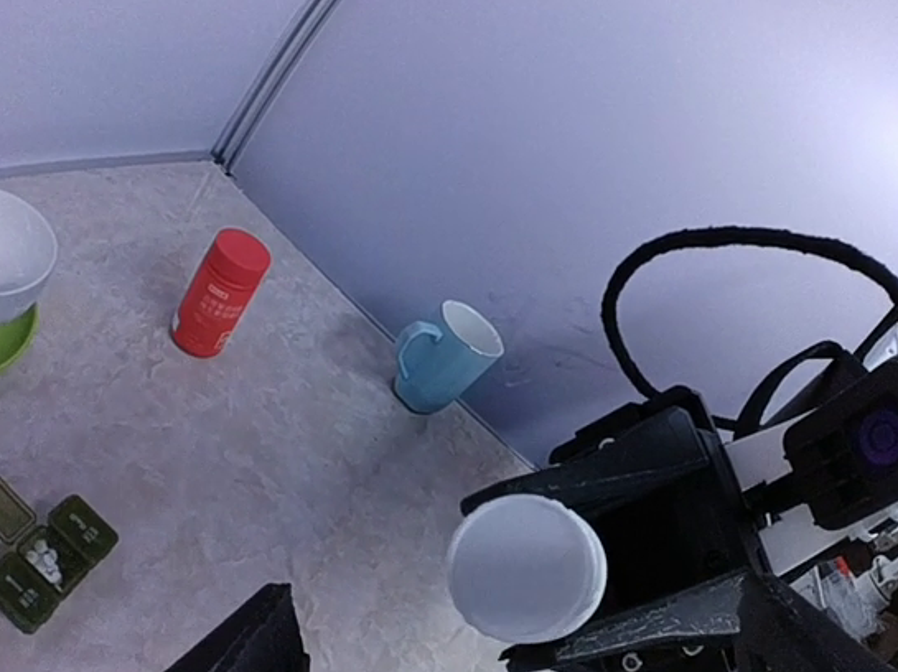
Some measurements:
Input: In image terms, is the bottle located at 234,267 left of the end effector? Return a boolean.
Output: true
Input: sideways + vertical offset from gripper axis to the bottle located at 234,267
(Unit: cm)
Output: Move 21.5 cm left and 5.4 cm down.
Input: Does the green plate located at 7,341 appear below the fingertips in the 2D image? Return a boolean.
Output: False.
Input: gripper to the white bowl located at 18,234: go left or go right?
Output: Left, that's it.
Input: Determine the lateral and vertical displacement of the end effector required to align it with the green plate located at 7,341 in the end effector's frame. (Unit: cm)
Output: Go 36.1 cm left and 5.7 cm down.
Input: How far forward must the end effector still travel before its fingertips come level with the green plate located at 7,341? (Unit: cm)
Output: About 21.0 cm.
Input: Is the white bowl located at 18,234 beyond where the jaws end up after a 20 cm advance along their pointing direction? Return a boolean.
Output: true
